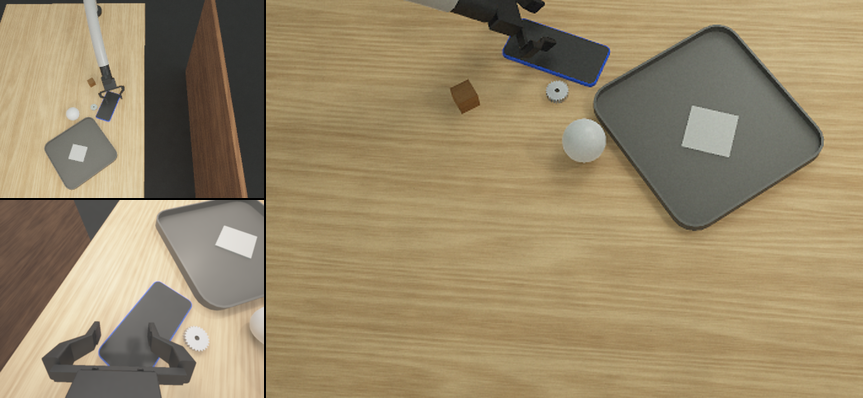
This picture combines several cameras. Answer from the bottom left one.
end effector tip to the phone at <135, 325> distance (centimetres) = 2.3
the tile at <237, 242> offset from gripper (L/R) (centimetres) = right 21.7
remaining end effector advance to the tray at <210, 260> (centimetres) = 10.5
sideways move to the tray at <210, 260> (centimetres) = right 15.6
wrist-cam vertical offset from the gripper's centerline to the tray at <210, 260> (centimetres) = up 7.6
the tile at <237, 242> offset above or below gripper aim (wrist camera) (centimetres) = up 11.0
